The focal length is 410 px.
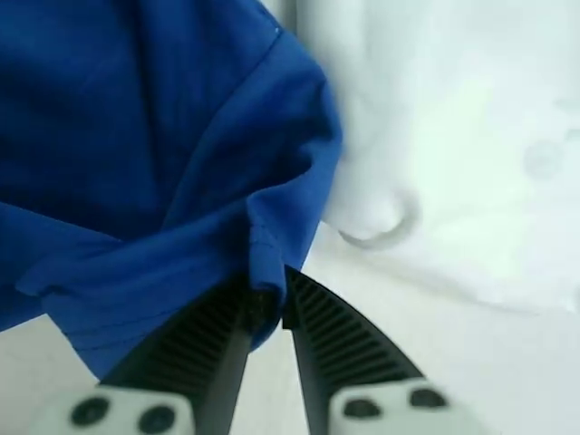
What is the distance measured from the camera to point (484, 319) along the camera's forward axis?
16.8 centimetres

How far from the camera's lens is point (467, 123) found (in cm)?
12.1

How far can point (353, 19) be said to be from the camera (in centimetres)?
11.5

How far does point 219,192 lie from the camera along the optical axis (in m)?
0.136

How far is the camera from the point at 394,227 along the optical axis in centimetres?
12.1

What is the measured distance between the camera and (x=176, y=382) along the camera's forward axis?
0.278 feet

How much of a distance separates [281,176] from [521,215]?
7.8 cm

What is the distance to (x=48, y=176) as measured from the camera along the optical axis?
0.139 m

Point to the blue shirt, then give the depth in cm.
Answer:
[136,135], 13.5 cm

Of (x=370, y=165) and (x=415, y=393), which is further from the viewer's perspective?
(x=370, y=165)

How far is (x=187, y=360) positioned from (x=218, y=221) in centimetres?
5.4

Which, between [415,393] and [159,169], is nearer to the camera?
[415,393]

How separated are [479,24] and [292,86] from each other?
0.056m

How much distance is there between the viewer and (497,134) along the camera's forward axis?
12.4 centimetres

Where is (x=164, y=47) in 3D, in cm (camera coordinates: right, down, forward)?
(-4.0, -5.1, 12.2)

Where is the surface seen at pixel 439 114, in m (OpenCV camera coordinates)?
(0.040, -0.030, 0.118)

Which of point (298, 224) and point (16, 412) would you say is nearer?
point (298, 224)
